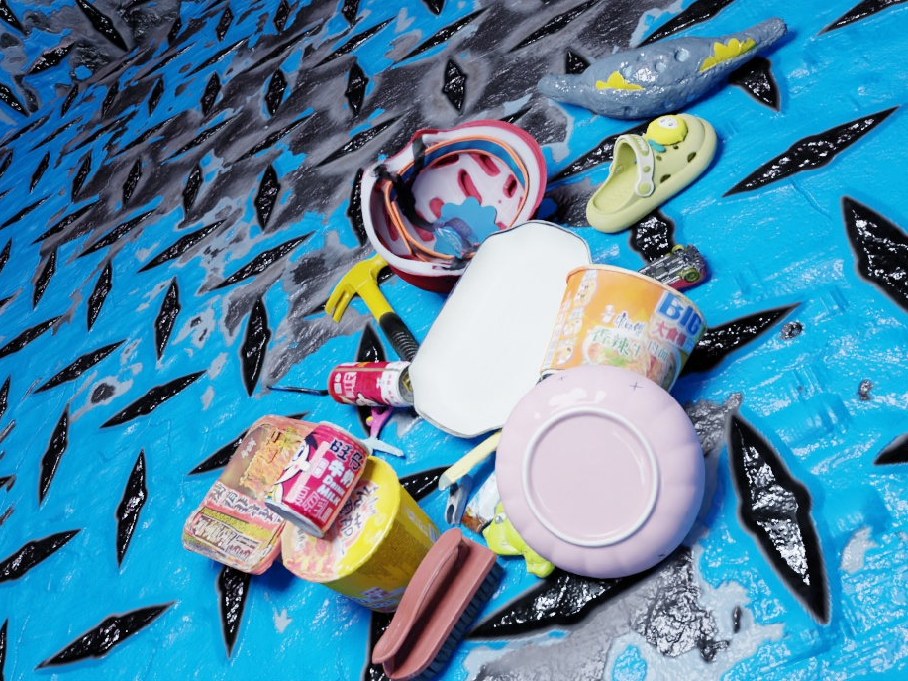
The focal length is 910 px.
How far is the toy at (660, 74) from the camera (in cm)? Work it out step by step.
Edge pixels: (544, 96), (786, 29)
Real span ≈ 33.4 cm
Span in the image = √((786 - 544)² + (96 - 29)²) = 251 px
Depth = focal length × real span / span in the image = 910 × 33.4 / 251 = 121.1 cm
